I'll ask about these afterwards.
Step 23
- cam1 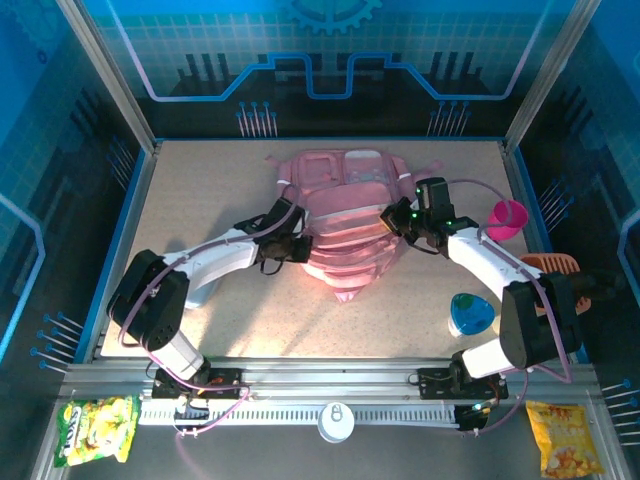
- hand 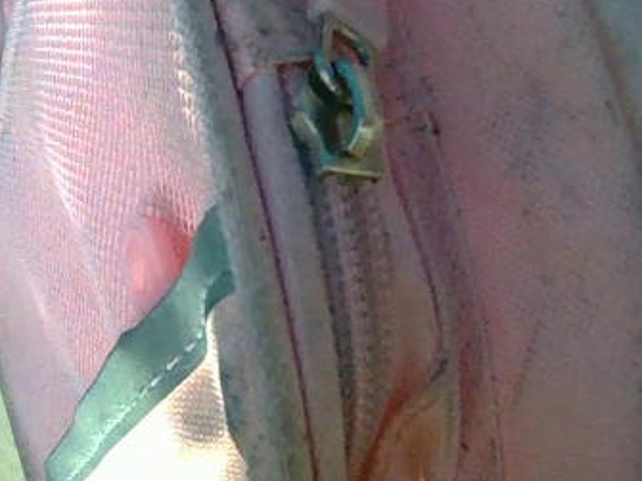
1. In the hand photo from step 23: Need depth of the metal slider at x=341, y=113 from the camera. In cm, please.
8.3
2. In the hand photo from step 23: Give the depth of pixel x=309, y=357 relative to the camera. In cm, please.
7.7
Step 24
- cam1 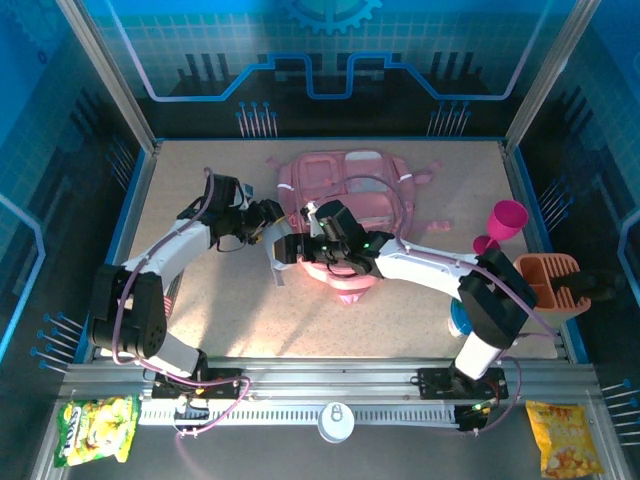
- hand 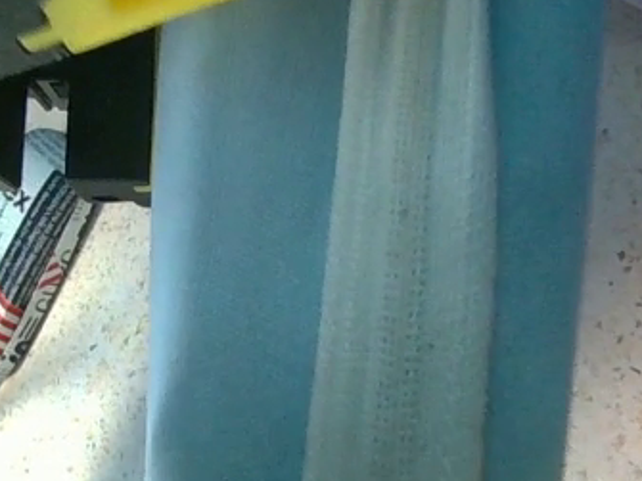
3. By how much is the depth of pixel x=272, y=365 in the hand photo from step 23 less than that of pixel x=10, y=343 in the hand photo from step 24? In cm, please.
31.6
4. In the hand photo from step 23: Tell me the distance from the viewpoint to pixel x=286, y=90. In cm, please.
8.3
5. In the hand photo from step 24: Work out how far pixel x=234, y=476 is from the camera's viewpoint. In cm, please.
8.9
